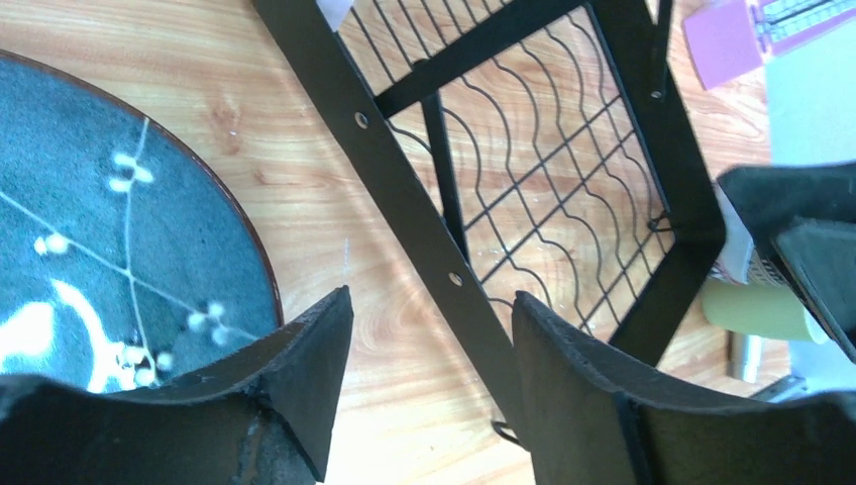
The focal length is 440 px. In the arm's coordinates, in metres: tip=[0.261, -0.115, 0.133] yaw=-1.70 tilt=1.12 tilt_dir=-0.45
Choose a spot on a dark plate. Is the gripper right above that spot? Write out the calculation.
Dark plate: pixel (137, 287)
Going straight down, the gripper lands at: (313, 299)
Offset right in the image ~ -0.085 m
Offset up in the image ~ 0.002 m
Image right, in the arm's axes = (cos(yaw), sin(yaw)) = (cos(-1.70), sin(-1.70)) = (-0.129, -0.992)
Image up, in the arm's axes = (-sin(yaw), cos(yaw)) = (0.992, -0.129)
Move = offset right * image right + offset up * image up = -0.085 * (-0.129, -0.992) + 0.002 * (0.992, -0.129) = (0.013, 0.084) m
Goal = tip + move = (0.261, -0.115) + (0.013, 0.084) = (0.274, -0.031) m
Length of the move = sqrt(0.013**2 + 0.084**2) = 0.085 m
Lined up (within 0.02 m)? 0.085 >= 0.02, so no
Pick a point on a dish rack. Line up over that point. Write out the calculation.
Dish rack: pixel (501, 106)
Going straight down, the gripper lands at: (313, 299)
Offset right in the image ~ 0.140 m
Offset up in the image ~ 0.154 m
Image right, in the arm's axes = (cos(yaw), sin(yaw)) = (cos(-1.70), sin(-1.70)) = (-0.129, -0.992)
Image up, in the arm's axes = (-sin(yaw), cos(yaw)) = (0.992, -0.129)
Move = offset right * image right + offset up * image up = 0.140 * (-0.129, -0.992) + 0.154 * (0.992, -0.129) = (0.135, -0.159) m
Goal = tip + move = (0.261, -0.115) + (0.135, -0.159) = (0.396, -0.274) m
Length of the move = sqrt(0.135**2 + (-0.159)**2) = 0.209 m
Lined up before the move (within 0.02 m)? 0.209 >= 0.02, so no
